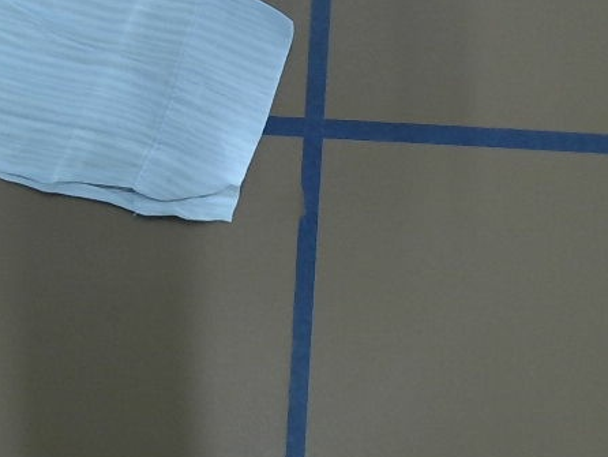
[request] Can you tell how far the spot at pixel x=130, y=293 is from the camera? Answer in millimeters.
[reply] 316 millimeters
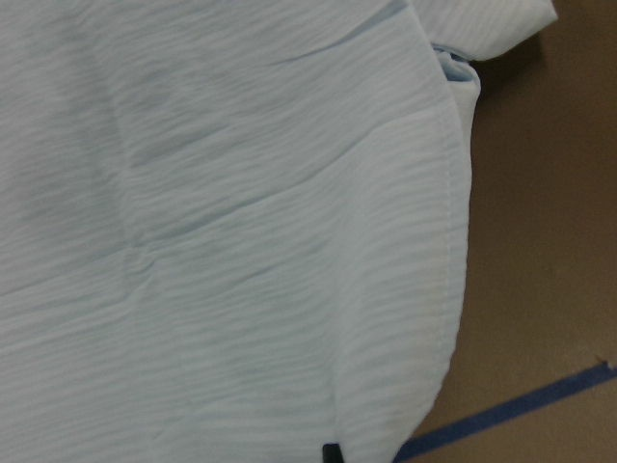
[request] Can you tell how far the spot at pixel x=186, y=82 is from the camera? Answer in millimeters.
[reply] 222 millimeters
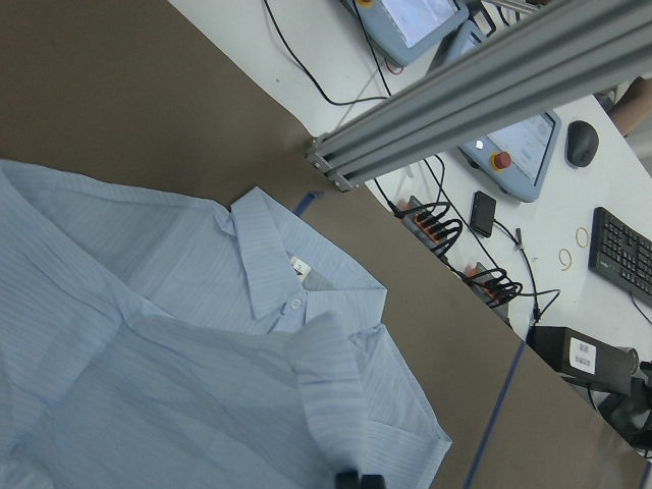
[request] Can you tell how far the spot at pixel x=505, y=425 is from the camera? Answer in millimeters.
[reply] 648 millimeters
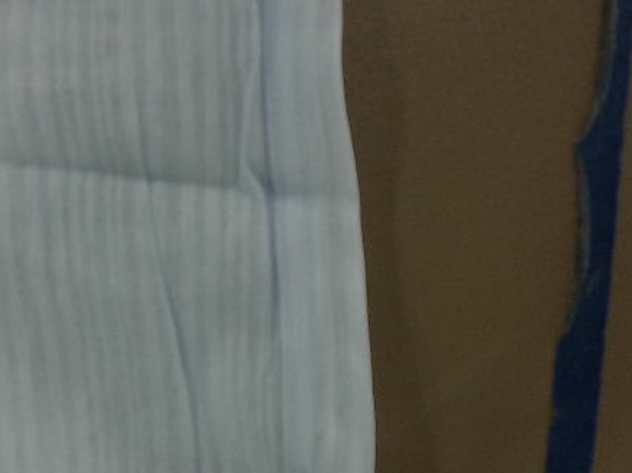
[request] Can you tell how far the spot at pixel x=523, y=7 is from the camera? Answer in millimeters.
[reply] 132 millimeters
